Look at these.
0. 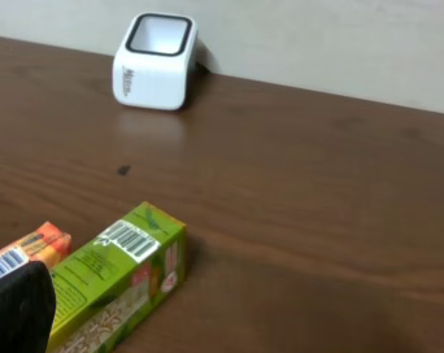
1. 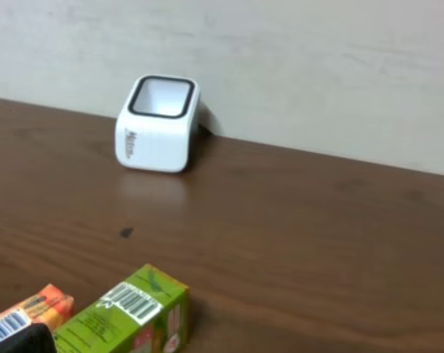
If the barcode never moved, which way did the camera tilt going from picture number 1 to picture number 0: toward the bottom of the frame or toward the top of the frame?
toward the bottom of the frame

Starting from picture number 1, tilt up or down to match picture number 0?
down

